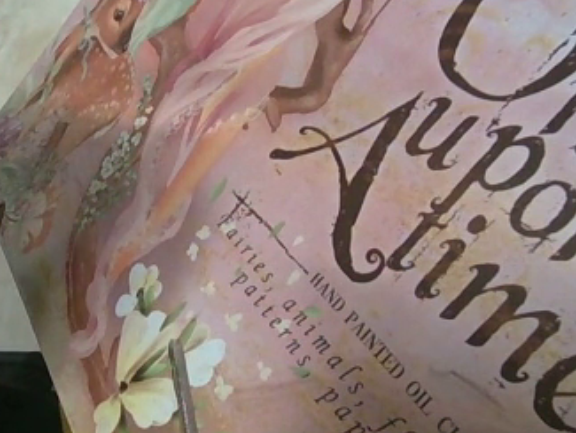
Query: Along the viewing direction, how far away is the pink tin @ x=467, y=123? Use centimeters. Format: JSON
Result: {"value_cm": 11}
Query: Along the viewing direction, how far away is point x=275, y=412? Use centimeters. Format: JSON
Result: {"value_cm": 11}
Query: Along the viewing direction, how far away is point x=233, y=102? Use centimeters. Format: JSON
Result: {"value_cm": 15}
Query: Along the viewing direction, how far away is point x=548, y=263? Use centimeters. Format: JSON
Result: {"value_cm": 9}
